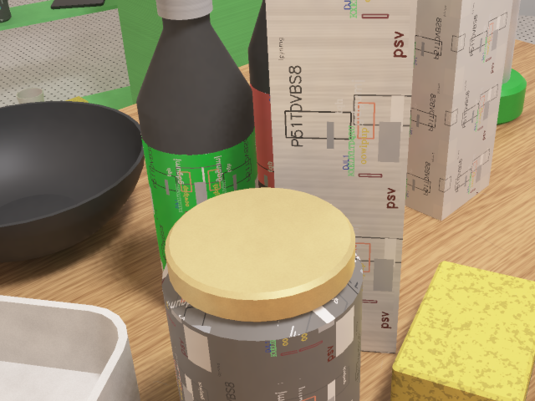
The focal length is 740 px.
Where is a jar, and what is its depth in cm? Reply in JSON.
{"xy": [264, 299], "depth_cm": 28.7}
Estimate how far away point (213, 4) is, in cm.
145.6
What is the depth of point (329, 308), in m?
0.303
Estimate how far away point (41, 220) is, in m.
0.480
